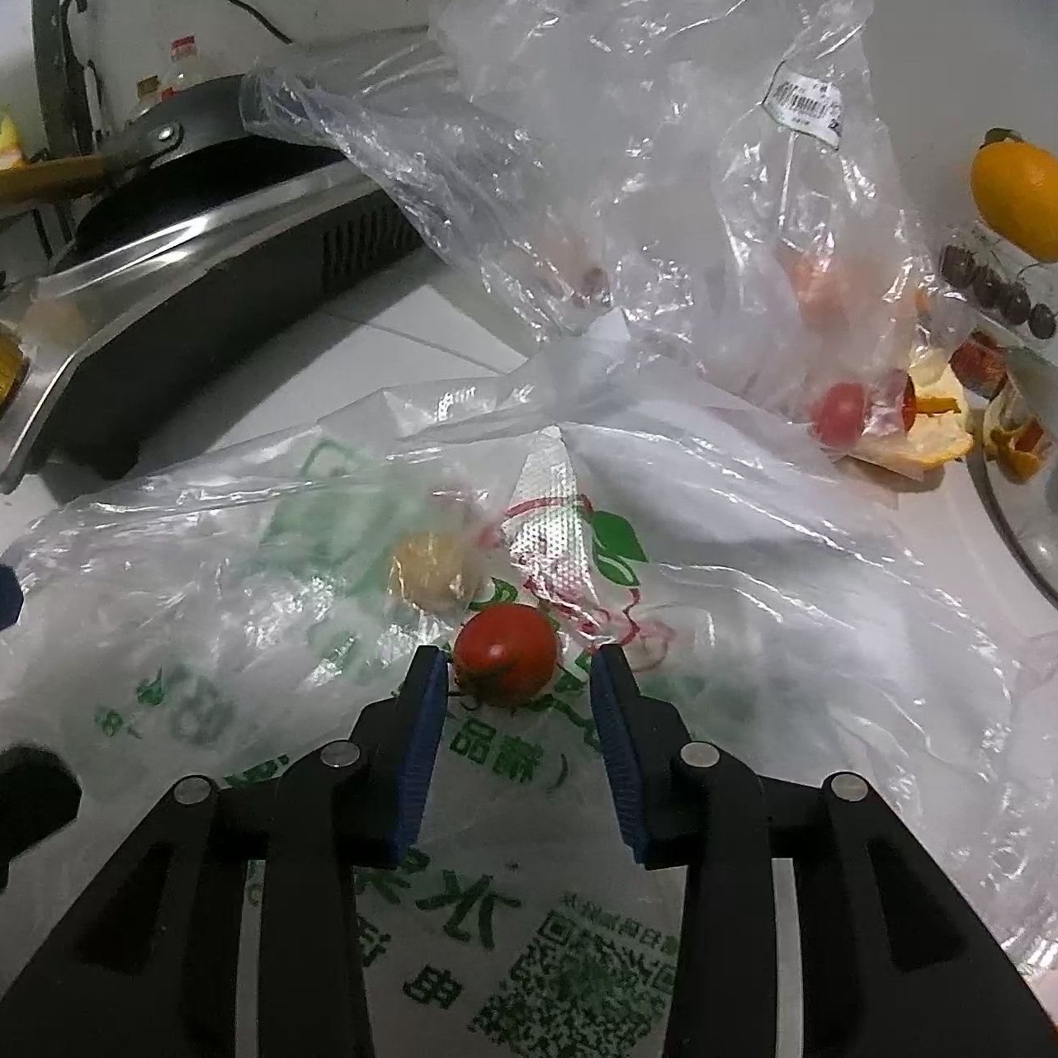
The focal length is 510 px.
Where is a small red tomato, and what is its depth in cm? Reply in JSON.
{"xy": [508, 650], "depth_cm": 12.1}
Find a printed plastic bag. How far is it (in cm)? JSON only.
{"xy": [444, 851], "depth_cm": 10.8}
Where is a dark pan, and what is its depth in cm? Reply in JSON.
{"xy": [196, 163], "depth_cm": 21.9}
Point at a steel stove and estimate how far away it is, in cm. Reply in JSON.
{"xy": [196, 317], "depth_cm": 17.8}
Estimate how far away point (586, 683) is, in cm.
13.5
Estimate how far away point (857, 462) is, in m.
0.19
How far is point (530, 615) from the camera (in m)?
0.13
